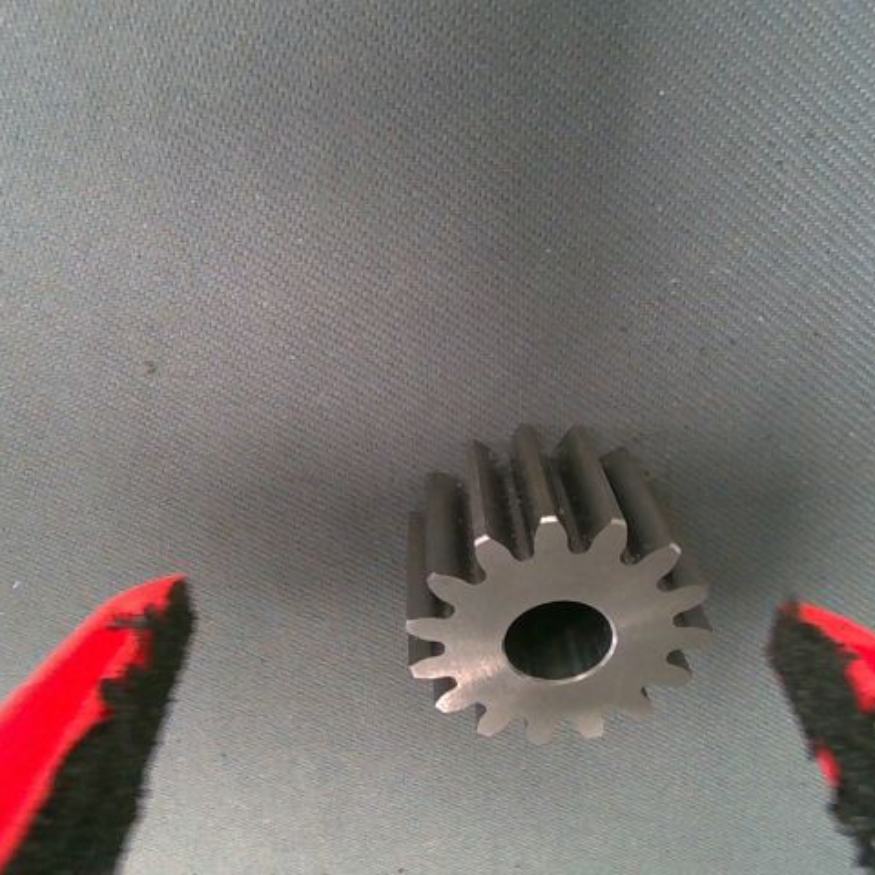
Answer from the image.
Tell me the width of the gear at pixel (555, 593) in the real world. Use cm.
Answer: Roughly 4.1 cm.
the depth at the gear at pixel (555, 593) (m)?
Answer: Roughly 0.095 m.
